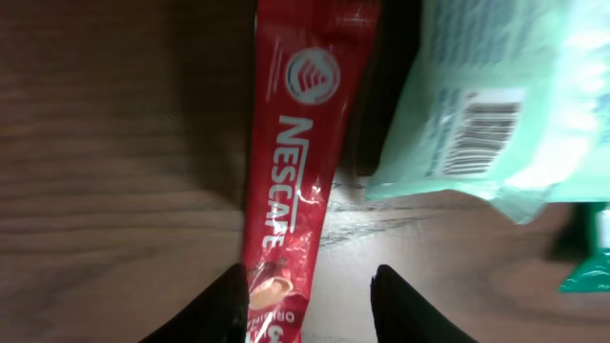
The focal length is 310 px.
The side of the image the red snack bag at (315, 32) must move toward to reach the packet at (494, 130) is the right.
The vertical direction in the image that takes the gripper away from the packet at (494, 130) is down.
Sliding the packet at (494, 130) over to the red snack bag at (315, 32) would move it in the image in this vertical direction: up.
